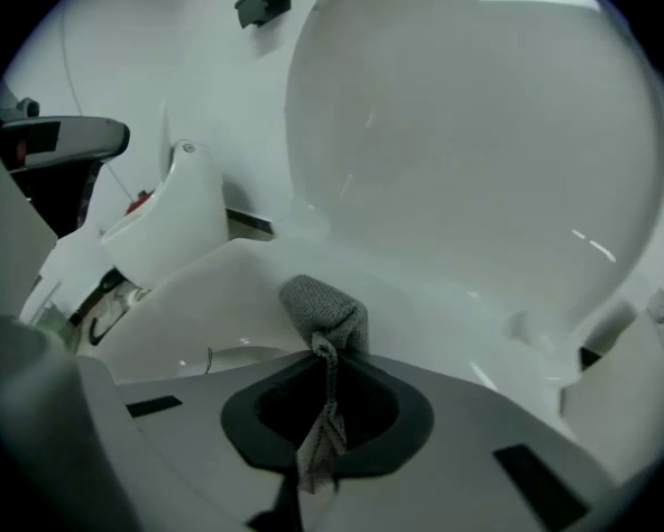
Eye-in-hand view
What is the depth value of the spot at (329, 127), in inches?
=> 6.1
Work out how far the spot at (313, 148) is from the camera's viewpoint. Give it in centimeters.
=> 17.3
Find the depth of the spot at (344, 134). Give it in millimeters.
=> 152
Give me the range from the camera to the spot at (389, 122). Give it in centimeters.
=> 12.8
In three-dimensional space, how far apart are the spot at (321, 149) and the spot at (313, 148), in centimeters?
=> 1.1
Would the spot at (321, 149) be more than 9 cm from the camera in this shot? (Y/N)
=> Y
